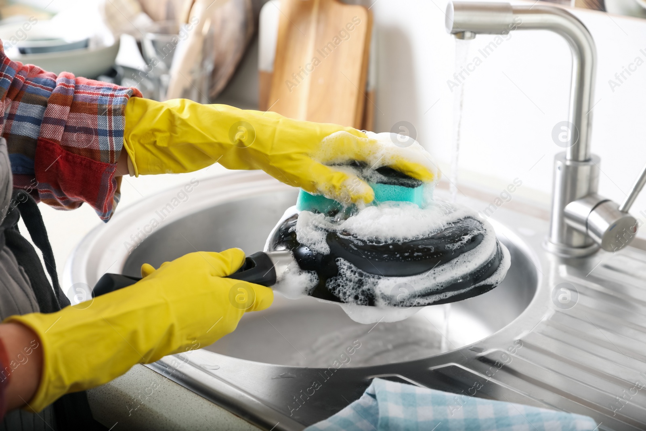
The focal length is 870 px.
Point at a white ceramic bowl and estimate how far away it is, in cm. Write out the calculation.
Pixel: (74, 61)
Endpoints: (12, 59), (116, 57)
Span in pixels = sqrt((116 - 12)^2 + (59 - 57)^2) = 104 px
Physical span: about 12.7 cm
Depth = focal length * physical span / span in pixels = 870 * 12.7 / 104 = 106.2 cm
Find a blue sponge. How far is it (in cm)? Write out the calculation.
Pixel: (380, 197)
Endpoints: (296, 203), (422, 192)
Span in pixels = sqrt((422 - 296)^2 + (203 - 192)^2) = 126 px
Physical span: about 10.1 cm
Depth = focal length * physical span / span in pixels = 870 * 10.1 / 126 = 69.7 cm
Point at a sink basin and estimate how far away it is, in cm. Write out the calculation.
Pixel: (330, 322)
Endpoints: (133, 254), (495, 331)
Span in pixels = sqrt((495 - 133)^2 + (331 - 254)^2) = 370 px
Physical span: about 37.1 cm
Depth = focal length * physical span / span in pixels = 870 * 37.1 / 370 = 87.2 cm
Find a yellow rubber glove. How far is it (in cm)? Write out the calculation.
Pixel: (260, 146)
Endpoints: (126, 129), (436, 170)
Span in pixels = sqrt((436 - 126)^2 + (170 - 129)^2) = 313 px
Physical span: about 25.7 cm
Depth = focal length * physical span / span in pixels = 870 * 25.7 / 313 = 71.4 cm
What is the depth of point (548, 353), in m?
0.673
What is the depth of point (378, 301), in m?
0.628
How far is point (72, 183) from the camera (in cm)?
69.5
